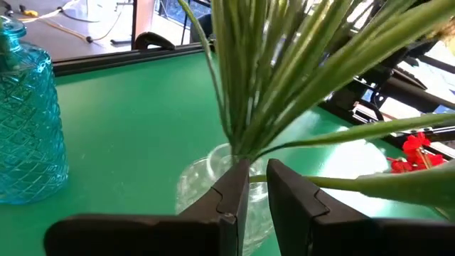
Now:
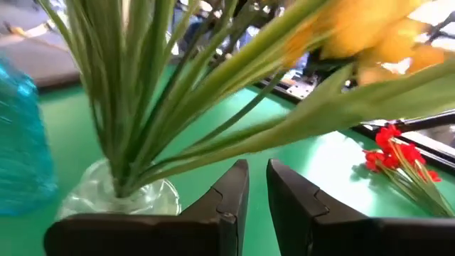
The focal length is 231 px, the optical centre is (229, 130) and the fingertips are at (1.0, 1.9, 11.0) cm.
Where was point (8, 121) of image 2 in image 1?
[19, 101]
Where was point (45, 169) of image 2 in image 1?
[58, 158]
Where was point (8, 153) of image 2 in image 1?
[20, 139]
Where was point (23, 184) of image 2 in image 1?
[35, 173]
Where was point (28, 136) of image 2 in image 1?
[42, 120]
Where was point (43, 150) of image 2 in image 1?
[57, 136]
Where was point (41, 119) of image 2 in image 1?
[57, 103]
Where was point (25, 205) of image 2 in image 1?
[36, 195]
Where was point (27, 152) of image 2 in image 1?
[40, 138]
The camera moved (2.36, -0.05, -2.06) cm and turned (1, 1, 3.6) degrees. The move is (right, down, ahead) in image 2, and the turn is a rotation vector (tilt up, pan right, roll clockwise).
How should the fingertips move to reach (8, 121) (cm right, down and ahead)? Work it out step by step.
Same point in image 1: (19, 101)
Lens distortion: small
With the camera's turn undone = (19, 101) rotated by (-1, -1, -3.6) degrees = (11, 118)
Shift in x = 11 - 8 = 3 px, too small to triangulate
Depth by eye ~ 16.7 cm
Right of the camera ~ -16.2 cm
Down from the camera ~ -0.6 cm
From the fingertips = (right, down, depth) - fingertips = (-16.2, -0.6, 16.7) - (1.0, 1.9, 11.0) = (-17.2, -2.5, 5.7) cm
Is that point where the fingertips would close? no
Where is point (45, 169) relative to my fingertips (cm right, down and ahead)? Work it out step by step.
Same point in image 1: (58, 158)
Lens distortion: small
With the camera's turn undone = (58, 158) rotated by (-1, -1, -3.6) degrees = (53, 173)
Shift in x = 53 - 45 = 8 px, too small to triangulate
Depth by eye ~ 20.6 cm
Right of the camera ~ -16.6 cm
Down from the camera ~ 3.6 cm
From the fingertips = (right, down, depth) - fingertips = (-16.6, 3.6, 20.6) - (1.0, 1.9, 11.0) = (-17.6, 1.7, 9.6) cm
Is that point where the fingertips would close? no
